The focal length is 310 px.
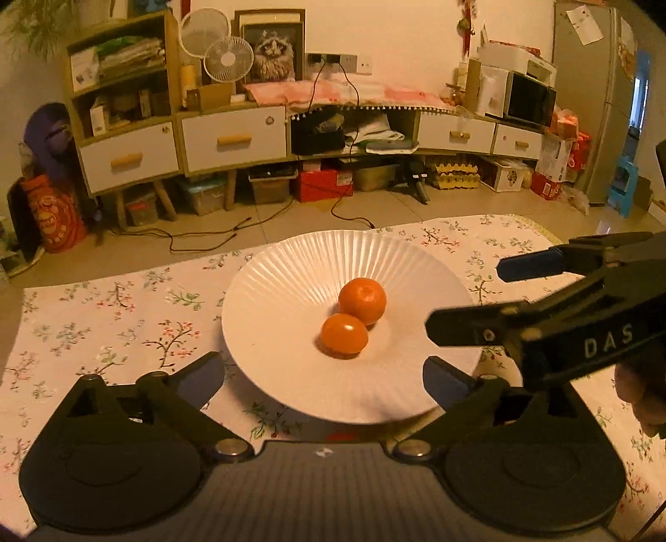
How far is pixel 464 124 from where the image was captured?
1133 mm

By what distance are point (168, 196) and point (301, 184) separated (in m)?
0.51

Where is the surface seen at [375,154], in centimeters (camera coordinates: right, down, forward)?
(19.9, -50.7, 111.3)

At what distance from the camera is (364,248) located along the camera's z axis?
1.030 ft

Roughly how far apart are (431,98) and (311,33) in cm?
57.2

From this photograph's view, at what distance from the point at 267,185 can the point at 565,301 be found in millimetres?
1144

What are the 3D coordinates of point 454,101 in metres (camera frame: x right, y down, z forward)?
(0.630, -0.888, 1.201)

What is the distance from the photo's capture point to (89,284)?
29.8 centimetres

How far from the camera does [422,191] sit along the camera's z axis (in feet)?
3.94

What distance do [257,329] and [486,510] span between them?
0.21m

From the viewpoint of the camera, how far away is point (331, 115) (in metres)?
0.98

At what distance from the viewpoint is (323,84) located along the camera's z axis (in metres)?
0.97

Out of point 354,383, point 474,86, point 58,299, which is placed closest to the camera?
point 354,383

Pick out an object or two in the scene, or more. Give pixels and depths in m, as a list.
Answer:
- mandarin [362,301]: 0.251 m
- smaller tangerine [344,334]: 0.233 m

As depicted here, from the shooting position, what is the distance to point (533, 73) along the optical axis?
100.9 centimetres

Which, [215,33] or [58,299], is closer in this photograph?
[58,299]

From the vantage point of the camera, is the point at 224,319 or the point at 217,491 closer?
the point at 217,491

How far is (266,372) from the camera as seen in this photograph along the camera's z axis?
0.20 metres
